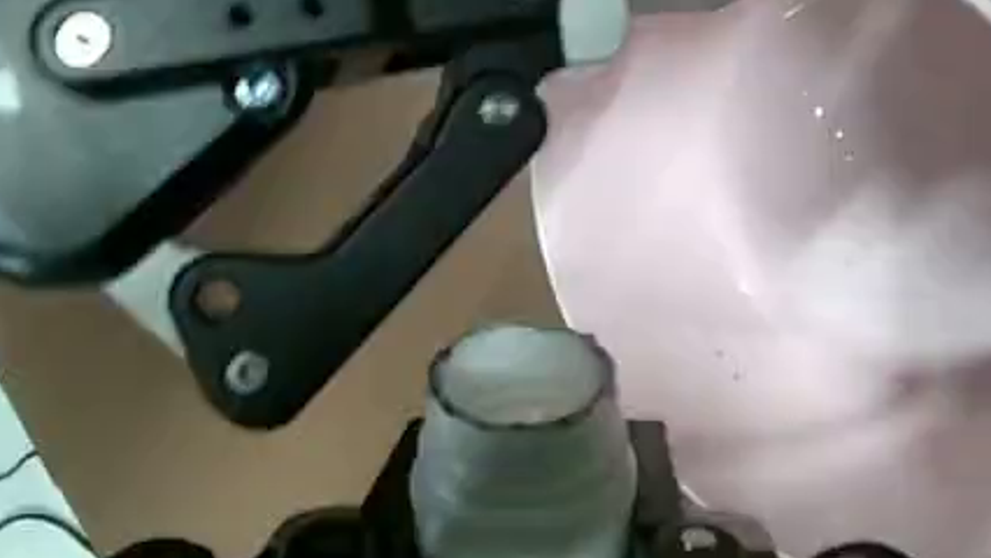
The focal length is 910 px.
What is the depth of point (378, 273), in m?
0.122
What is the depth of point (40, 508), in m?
0.694
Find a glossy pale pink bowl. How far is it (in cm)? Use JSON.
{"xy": [850, 205], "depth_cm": 20.6}
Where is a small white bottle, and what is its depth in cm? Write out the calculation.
Position in the image: (524, 468)
Opposite edges: (417, 521), (629, 521)
Apparent span = 629 − 417 = 212 px
Real span ≈ 2.8 cm
Distance from the camera = focal length × real span ÷ apparent span = 910 × 2.8 ÷ 212 = 12.0 cm
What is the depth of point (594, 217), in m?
0.206
